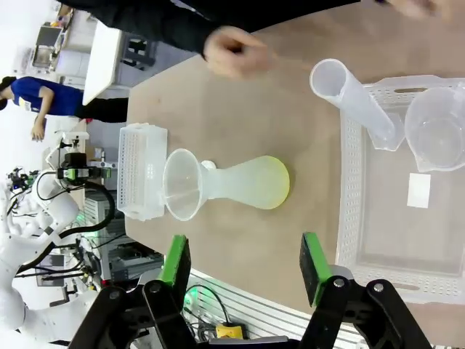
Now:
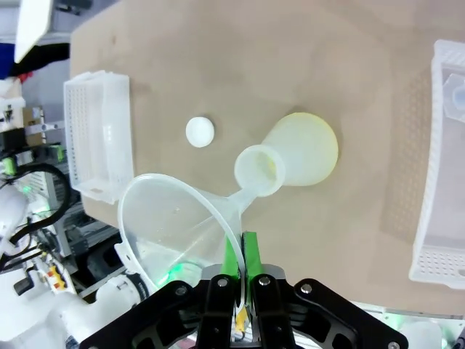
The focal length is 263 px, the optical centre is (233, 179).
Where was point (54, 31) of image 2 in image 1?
[118, 84]
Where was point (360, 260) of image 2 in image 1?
hidden
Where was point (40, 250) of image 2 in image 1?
[82, 272]
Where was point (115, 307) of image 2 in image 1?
hidden
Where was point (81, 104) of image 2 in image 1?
[132, 146]
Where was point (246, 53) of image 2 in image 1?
[238, 115]
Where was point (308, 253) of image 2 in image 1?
[274, 267]
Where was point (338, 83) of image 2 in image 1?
[292, 134]
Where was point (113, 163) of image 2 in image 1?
[149, 191]
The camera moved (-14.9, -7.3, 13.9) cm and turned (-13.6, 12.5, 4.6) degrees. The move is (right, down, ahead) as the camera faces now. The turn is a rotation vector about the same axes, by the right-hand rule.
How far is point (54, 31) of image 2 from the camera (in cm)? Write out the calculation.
Match in image 1: (118, 84)
Lens distortion: too large to triangulate
Estimated depth ~ 90.8 cm
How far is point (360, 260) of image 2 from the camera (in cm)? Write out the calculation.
Match in image 1: hidden, so can't triangulate
Estimated depth ~ 37.0 cm
